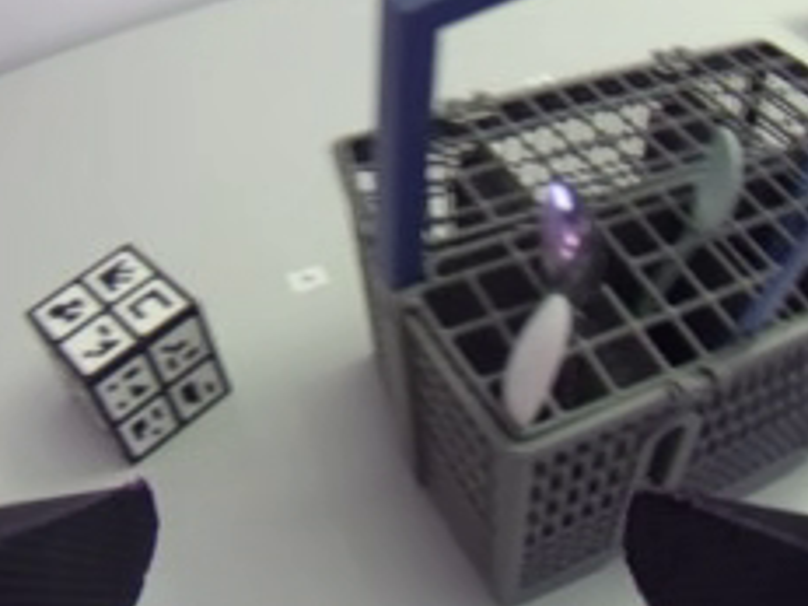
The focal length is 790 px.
If a hook dragged the basket at (704, 348) horizontally until it reached the nearer side edge of the picture, would it move left or right?
Options: right | left

right

Hit the basket at (704, 348) sideways toward the farthest side edge of the frame. Which way is that, left or right?
Options: left | right

left

To tow the cube at (134, 352) toward the nearer side edge of the picture, do you pull it right?
Options: yes | no

no

